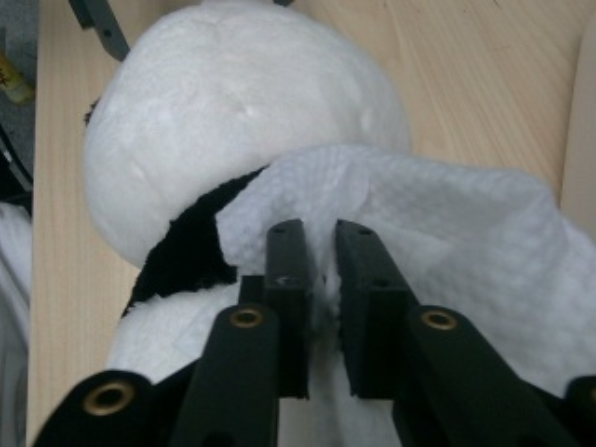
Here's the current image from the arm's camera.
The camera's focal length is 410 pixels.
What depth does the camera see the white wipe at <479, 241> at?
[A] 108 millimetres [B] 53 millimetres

A

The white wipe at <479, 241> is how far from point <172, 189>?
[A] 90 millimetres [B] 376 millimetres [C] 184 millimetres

A

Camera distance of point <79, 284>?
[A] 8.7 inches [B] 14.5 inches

A

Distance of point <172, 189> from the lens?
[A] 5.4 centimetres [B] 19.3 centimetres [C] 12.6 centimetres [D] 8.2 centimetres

C

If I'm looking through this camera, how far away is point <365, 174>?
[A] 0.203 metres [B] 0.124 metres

B

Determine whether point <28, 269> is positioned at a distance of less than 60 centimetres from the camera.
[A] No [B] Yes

B

